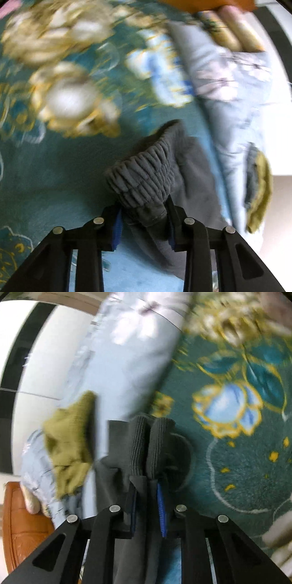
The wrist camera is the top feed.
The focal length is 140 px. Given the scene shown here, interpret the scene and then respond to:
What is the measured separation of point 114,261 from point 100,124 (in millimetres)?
195

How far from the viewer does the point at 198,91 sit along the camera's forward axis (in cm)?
30.8

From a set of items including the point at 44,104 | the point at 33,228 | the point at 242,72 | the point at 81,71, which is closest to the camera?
the point at 33,228

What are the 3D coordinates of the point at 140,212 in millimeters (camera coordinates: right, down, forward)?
(-4, 49, 93)

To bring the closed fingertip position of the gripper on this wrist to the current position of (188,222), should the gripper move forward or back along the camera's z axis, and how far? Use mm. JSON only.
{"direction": "back", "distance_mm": 56}

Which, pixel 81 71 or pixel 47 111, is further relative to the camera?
pixel 81 71

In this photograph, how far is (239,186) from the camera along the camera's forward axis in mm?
370

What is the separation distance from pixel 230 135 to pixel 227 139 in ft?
0.04

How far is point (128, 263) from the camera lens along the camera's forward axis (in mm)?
153

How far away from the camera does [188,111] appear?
295mm

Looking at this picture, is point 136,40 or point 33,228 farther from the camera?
point 136,40

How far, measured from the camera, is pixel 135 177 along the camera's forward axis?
9.7 cm

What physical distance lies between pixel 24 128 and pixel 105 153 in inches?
4.19

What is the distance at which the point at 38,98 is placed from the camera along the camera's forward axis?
0.392 ft

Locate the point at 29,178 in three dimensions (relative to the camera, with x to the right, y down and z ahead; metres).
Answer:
(-0.123, 0.032, 0.104)

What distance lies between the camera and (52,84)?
13.0 centimetres

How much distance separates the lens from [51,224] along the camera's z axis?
0.352 feet

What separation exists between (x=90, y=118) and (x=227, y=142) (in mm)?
322

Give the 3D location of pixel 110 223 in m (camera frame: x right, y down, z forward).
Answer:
(-0.022, 0.047, 0.073)

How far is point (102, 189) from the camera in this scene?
15.6 centimetres

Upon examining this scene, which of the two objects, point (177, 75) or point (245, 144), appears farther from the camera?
point (245, 144)

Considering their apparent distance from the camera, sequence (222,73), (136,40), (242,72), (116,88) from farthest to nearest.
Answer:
(242,72)
(222,73)
(136,40)
(116,88)

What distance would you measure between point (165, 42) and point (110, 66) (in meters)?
0.20

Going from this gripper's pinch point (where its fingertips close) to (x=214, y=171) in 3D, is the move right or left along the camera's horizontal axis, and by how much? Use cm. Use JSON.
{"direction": "right", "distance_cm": 18.8}

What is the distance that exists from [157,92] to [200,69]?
0.492ft

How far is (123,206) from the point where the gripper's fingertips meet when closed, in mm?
33

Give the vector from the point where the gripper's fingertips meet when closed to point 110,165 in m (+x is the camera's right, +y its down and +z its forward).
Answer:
(-0.040, -0.021, 0.041)
